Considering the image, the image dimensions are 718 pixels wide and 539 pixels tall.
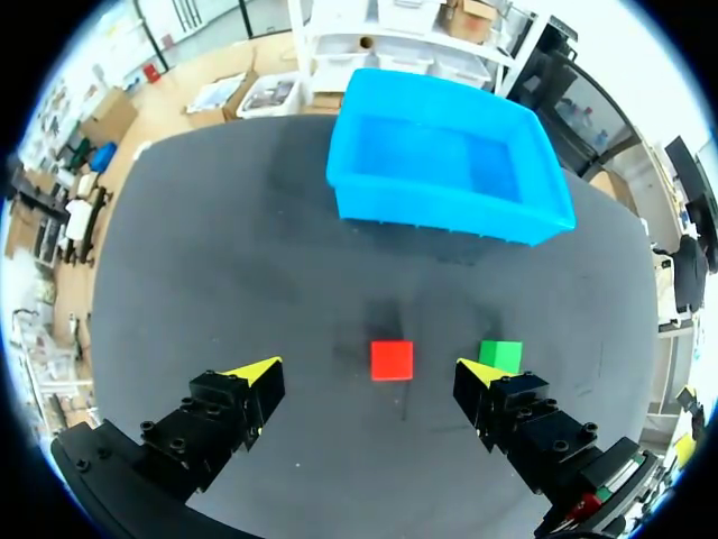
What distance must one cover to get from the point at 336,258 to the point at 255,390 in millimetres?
145

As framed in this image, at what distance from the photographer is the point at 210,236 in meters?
0.204

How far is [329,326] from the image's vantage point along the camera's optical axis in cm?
19.6

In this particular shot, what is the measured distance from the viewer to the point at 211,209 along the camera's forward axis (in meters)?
0.210

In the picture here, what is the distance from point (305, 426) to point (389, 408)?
78mm

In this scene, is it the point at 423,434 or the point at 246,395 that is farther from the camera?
the point at 423,434

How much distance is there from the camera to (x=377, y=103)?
228mm

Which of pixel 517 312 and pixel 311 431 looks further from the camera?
pixel 517 312

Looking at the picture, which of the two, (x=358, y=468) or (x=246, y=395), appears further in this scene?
(x=358, y=468)

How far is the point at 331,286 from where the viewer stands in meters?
0.203

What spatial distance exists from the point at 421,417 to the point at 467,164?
0.275 m

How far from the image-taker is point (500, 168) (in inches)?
9.62

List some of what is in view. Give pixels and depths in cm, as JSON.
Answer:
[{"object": "red cube", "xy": [392, 359], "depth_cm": 16.6}, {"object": "blue box", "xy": [445, 168], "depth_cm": 23.7}, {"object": "green cube", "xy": [502, 355], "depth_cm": 17.1}]

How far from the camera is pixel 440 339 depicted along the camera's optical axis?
7.87 inches

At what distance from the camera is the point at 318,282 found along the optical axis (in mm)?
203

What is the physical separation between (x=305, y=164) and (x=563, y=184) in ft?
0.897

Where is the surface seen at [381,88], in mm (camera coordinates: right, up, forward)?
(14, 210, 205)

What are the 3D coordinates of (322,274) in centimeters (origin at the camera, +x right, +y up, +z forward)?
(-4.1, 0.0, 20.5)
